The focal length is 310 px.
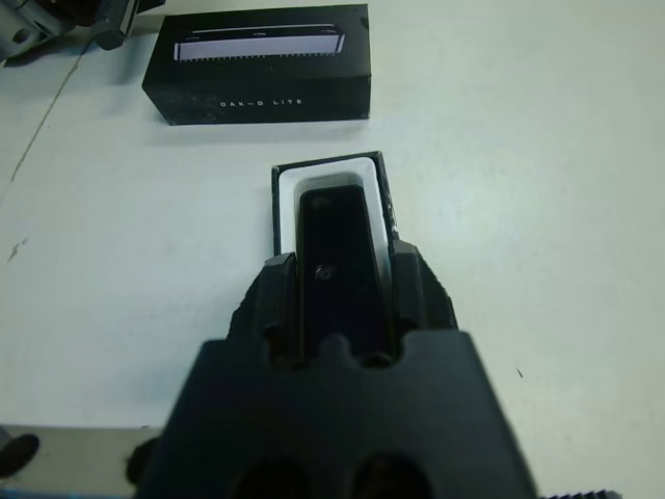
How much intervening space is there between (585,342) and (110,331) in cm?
19.5

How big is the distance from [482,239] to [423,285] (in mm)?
68

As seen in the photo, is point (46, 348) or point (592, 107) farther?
point (592, 107)

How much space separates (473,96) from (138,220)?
18.2 cm

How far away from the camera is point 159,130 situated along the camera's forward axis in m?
0.16

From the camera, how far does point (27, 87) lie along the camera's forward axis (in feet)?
0.57

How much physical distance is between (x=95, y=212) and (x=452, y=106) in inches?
7.39

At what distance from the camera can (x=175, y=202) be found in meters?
0.15

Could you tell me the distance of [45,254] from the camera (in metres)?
0.14

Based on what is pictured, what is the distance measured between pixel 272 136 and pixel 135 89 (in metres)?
0.09

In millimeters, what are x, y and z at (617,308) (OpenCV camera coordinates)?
(117, 18, 129)

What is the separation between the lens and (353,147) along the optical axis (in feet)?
0.52

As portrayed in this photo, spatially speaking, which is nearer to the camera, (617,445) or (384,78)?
(617,445)

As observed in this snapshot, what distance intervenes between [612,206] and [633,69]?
0.341ft

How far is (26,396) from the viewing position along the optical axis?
0.12 metres

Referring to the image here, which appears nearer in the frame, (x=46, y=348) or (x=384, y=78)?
(x=46, y=348)

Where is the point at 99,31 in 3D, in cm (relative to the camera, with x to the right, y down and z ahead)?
(-11.3, -10.9, 13.7)

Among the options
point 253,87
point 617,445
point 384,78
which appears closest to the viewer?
point 617,445

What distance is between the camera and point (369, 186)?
11.9 cm

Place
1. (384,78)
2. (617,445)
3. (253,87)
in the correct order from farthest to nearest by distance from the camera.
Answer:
(384,78)
(253,87)
(617,445)

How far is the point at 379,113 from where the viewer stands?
16.3cm

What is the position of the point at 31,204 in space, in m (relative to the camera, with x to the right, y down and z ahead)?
(-0.153, -0.031, 0.148)

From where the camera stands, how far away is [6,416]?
4.57 inches
